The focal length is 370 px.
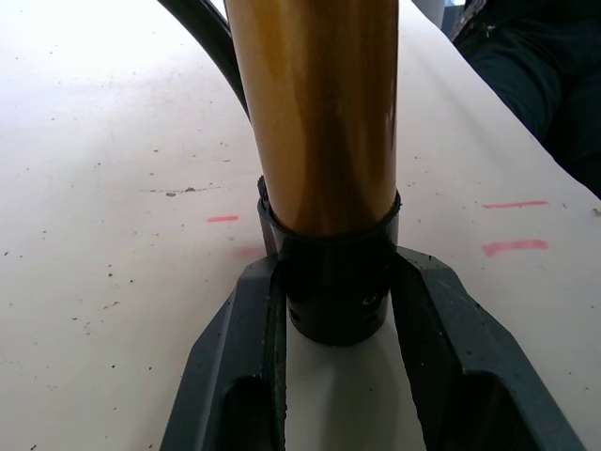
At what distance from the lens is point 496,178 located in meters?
0.15

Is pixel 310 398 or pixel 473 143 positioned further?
pixel 473 143

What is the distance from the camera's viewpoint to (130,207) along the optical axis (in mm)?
145

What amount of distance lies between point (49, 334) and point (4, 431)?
26 mm

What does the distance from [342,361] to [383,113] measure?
2.52 inches

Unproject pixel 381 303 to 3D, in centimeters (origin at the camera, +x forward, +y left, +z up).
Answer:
(9.3, -2.0, -2.0)

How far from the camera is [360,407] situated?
88 millimetres

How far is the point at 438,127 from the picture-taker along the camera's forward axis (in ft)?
0.60

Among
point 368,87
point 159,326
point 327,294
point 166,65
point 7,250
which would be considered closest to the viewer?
point 368,87

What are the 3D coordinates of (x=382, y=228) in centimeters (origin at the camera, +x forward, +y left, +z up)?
(7.6, -1.7, -0.1)

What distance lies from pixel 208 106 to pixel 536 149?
0.17 meters

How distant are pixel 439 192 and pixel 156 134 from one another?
0.14 metres

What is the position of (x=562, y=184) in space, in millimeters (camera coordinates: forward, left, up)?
(146, -105, 16)

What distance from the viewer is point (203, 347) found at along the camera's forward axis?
0.210 feet

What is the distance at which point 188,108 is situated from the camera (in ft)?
0.68

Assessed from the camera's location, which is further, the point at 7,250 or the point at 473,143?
the point at 473,143

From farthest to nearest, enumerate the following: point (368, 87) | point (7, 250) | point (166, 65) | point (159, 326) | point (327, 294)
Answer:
point (166, 65) → point (7, 250) → point (159, 326) → point (327, 294) → point (368, 87)

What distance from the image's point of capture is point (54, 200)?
0.15 m

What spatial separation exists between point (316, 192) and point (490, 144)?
0.14 m

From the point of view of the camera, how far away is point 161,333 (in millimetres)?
103

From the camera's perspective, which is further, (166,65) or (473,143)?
(166,65)

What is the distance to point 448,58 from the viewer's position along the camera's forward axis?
9.60 inches
